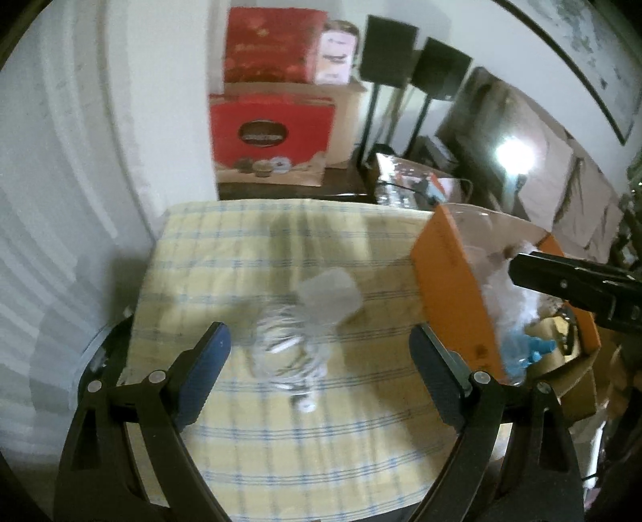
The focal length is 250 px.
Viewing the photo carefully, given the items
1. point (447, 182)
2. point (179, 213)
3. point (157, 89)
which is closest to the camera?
point (157, 89)

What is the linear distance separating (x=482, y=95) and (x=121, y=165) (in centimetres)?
119.1

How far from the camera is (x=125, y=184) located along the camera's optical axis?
245 mm

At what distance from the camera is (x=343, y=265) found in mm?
301

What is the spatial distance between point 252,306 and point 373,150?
35.39 inches

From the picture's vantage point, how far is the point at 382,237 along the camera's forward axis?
13.36 inches

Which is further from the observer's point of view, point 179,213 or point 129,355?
point 179,213

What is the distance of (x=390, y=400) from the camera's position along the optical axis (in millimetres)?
211

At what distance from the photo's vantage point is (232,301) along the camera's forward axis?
0.251 meters

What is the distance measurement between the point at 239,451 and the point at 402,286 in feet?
0.850

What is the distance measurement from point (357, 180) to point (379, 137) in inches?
18.40

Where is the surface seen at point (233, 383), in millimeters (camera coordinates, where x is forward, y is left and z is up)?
(203, 80, -116)

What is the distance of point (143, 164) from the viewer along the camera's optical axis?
236mm

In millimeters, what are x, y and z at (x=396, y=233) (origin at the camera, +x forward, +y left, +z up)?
(348, -111, 38)

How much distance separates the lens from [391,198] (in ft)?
1.964

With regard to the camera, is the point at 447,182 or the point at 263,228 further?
the point at 447,182

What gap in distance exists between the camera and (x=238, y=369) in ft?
0.694
